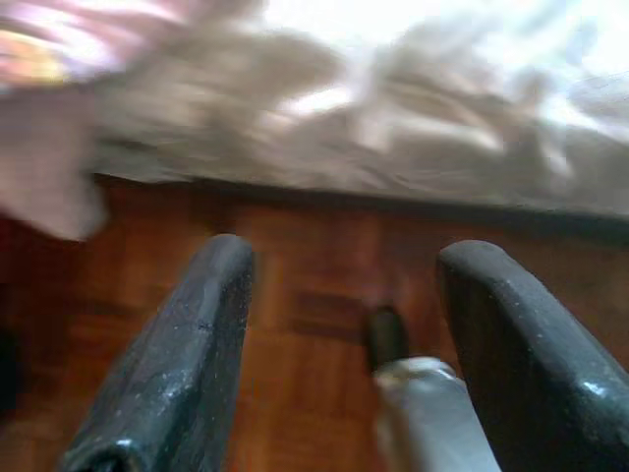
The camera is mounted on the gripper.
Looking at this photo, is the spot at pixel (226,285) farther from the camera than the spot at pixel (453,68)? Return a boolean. False
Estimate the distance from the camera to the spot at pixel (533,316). 6.5 centimetres.
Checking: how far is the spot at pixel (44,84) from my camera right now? 26.3 centimetres.
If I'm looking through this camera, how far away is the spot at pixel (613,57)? 26.0 centimetres.
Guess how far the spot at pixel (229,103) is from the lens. 28.3 centimetres.
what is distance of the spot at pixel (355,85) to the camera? 26.7 centimetres.
